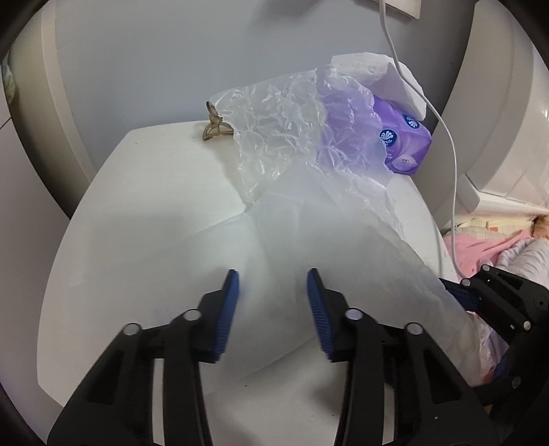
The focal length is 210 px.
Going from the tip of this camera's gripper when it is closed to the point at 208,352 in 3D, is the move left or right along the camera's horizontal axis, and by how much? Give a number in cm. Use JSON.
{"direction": "left", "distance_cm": 2.2}

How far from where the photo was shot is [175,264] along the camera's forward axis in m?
0.132

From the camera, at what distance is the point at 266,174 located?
16.7 cm

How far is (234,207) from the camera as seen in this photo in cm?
16.4

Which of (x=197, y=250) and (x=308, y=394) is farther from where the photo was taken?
(x=197, y=250)

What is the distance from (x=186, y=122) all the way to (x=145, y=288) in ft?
0.712

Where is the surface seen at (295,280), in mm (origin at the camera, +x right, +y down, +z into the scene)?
(13, 37, 132)

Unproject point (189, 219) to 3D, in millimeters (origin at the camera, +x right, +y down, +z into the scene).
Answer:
(-65, -2, 153)

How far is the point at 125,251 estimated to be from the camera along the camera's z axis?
132mm

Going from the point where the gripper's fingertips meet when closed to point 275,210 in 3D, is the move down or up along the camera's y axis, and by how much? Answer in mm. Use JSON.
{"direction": "up", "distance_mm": 44}

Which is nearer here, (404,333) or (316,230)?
(404,333)

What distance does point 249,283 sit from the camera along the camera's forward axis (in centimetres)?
13.0

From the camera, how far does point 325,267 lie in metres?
0.134

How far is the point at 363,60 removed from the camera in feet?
0.476

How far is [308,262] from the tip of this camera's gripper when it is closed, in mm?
25

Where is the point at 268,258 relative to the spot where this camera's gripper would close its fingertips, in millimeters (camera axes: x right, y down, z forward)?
(-4, -11, 10)

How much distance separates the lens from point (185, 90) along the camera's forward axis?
207 millimetres

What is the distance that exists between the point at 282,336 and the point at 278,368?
0.066 ft

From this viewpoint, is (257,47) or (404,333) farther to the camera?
(257,47)

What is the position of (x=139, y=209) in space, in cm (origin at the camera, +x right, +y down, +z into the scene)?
(-11.6, -1.2, 15.6)

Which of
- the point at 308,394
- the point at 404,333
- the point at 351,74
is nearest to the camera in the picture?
the point at 404,333

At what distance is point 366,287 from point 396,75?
197 mm

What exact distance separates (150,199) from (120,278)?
75 millimetres

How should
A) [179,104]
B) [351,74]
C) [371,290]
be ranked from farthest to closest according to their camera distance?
1. [179,104]
2. [351,74]
3. [371,290]

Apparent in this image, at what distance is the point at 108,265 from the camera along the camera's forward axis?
0.124 meters

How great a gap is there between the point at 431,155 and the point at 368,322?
34.4cm

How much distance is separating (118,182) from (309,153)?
0.190m
